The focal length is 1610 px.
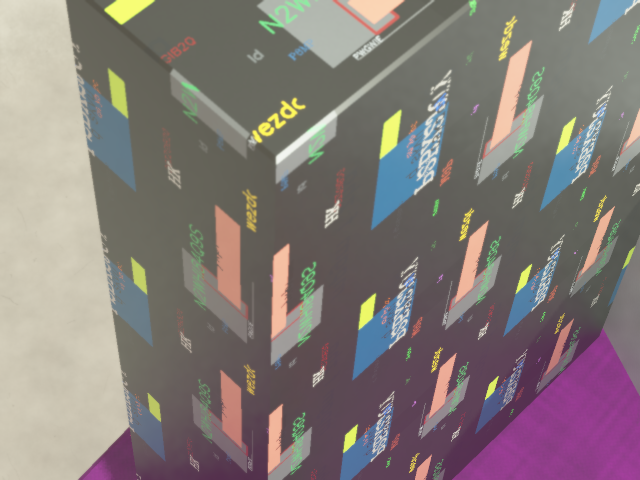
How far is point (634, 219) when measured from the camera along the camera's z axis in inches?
20.05

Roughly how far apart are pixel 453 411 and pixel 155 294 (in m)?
0.15

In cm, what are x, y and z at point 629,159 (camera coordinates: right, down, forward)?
(8.7, -2.3, 45.5)

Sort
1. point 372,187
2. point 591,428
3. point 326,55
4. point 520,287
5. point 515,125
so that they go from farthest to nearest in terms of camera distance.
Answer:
1. point 591,428
2. point 520,287
3. point 515,125
4. point 372,187
5. point 326,55

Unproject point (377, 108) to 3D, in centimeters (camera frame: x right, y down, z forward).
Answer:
(1.0, -2.4, 29.3)

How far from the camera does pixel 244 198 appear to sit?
0.968ft

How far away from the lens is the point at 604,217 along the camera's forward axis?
1.567 ft

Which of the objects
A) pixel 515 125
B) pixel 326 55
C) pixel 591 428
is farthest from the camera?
pixel 591 428

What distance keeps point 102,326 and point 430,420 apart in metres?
1.16

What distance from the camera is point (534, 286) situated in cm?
46.8

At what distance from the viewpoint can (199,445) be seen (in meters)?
0.42

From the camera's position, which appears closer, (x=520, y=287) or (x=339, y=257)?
(x=339, y=257)

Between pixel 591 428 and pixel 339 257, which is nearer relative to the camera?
pixel 339 257

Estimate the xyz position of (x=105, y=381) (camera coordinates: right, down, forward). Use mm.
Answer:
(-210, 139, 1581)

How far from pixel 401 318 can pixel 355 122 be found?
10.9 cm

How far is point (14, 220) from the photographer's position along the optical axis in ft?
5.49

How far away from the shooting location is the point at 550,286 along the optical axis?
1.585 feet

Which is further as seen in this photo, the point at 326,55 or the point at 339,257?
the point at 339,257

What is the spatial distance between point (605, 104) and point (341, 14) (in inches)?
5.06

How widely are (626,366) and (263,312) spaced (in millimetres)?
289

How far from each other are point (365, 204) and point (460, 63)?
0.03 m

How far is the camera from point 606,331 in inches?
23.31

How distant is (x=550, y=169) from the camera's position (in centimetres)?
40.2
